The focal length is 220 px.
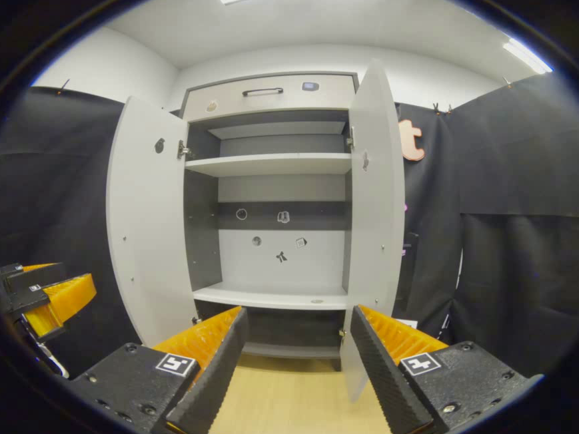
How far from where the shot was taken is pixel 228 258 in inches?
35.27

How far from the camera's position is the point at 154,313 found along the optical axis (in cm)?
39.0

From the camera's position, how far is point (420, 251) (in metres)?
1.009

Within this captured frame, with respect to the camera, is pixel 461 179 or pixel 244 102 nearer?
pixel 244 102

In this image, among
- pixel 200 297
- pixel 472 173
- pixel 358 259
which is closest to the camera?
pixel 358 259

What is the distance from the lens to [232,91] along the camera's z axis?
20.85 inches

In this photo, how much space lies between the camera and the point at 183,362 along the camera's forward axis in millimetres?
63

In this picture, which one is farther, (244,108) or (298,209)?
(298,209)

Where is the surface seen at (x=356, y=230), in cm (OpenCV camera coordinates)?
(15.8, 3.5, 48.2)

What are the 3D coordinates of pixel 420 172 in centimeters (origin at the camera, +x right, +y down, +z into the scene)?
(71.1, -29.0, 99.3)

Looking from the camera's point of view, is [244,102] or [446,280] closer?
[244,102]

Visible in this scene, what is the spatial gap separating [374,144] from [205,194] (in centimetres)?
62.3

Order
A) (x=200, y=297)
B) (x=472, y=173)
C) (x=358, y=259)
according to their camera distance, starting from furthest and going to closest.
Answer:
(x=472, y=173) → (x=200, y=297) → (x=358, y=259)

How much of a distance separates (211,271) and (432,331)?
1.443 meters

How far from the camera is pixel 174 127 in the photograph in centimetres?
48.7

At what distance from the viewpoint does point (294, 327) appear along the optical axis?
30.91 inches

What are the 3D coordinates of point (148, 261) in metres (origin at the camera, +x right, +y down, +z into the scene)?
(-0.327, 0.113, 0.409)

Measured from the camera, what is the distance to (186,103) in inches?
21.33

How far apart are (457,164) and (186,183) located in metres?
1.376

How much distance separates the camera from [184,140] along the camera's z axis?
1.788 ft

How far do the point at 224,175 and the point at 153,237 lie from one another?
16.45 inches

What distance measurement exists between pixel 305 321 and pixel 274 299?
0.287m

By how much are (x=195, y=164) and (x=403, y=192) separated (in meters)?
0.523
